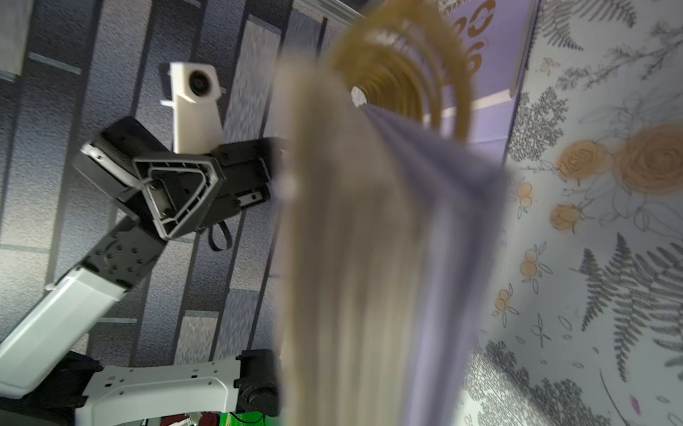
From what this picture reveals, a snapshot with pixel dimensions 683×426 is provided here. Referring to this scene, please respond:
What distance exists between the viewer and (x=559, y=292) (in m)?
0.18

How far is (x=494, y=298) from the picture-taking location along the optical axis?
0.725 ft

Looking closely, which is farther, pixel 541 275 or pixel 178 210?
pixel 178 210

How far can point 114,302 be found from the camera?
32.7 cm

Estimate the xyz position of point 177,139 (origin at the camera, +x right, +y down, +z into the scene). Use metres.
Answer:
(-0.153, -0.065, 0.263)

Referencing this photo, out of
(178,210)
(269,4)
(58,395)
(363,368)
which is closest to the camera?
(363,368)

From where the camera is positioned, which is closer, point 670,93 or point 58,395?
point 670,93

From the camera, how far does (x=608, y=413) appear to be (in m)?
0.14

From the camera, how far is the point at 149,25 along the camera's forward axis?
0.59m

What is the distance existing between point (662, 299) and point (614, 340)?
1.31 inches

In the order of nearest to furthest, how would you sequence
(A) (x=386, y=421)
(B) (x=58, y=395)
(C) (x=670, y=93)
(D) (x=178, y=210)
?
(A) (x=386, y=421) → (C) (x=670, y=93) → (D) (x=178, y=210) → (B) (x=58, y=395)

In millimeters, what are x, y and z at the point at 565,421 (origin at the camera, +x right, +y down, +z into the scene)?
(143, 124, 162)

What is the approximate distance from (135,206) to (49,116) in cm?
45.3

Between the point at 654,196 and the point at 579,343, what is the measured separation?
9.4 centimetres

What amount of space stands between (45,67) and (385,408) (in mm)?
802

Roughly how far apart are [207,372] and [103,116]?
529mm

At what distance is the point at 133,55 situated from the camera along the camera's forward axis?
23.18 inches

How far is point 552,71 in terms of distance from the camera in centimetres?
20.9

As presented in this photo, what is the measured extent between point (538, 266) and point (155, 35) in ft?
2.56

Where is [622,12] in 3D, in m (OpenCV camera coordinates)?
(0.195, -0.130, 0.170)

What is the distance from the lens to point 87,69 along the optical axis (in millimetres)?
568

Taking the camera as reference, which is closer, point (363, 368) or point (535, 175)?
point (363, 368)

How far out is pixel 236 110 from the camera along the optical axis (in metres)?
0.68
